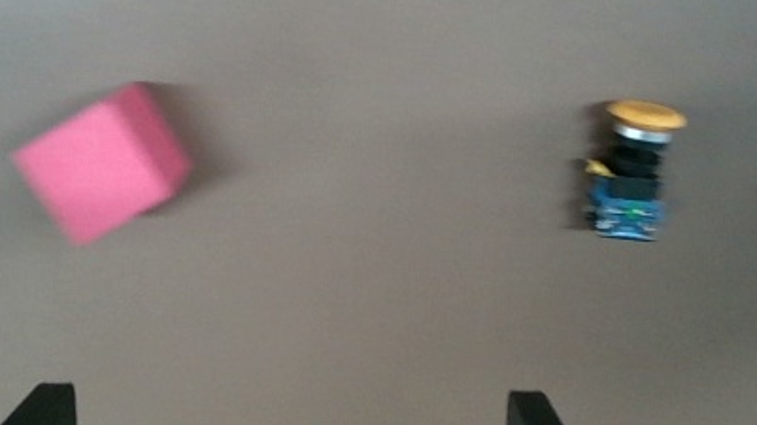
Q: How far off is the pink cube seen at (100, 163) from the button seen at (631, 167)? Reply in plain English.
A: My estimate is 29.3 cm.
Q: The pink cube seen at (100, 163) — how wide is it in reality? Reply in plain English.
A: That'd be about 8.3 cm.
